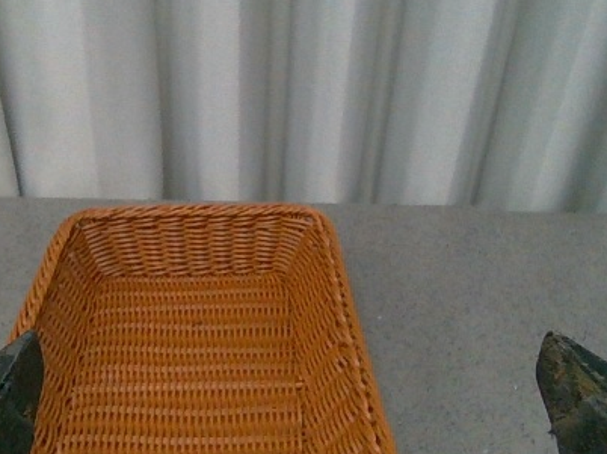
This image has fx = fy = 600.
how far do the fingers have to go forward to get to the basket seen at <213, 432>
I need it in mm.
202
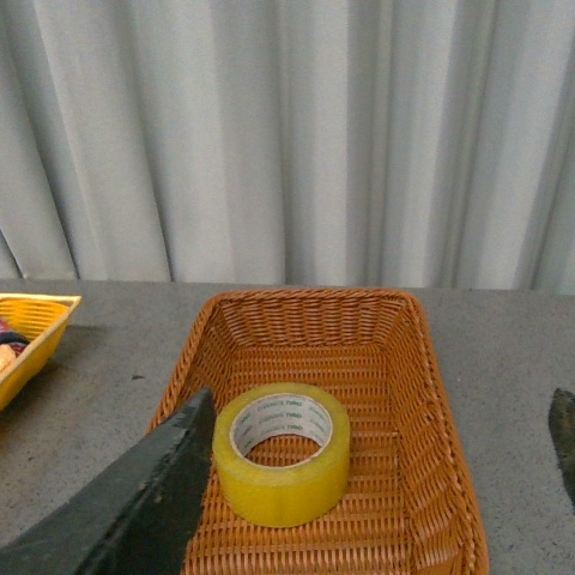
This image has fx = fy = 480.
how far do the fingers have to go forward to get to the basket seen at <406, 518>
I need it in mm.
157
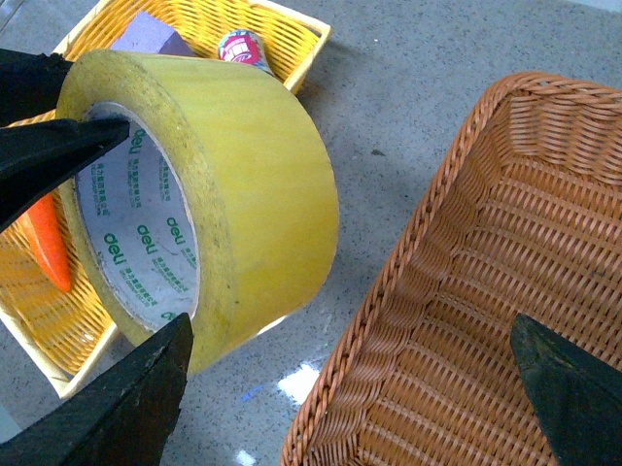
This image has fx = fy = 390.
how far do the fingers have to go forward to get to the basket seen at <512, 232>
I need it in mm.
186
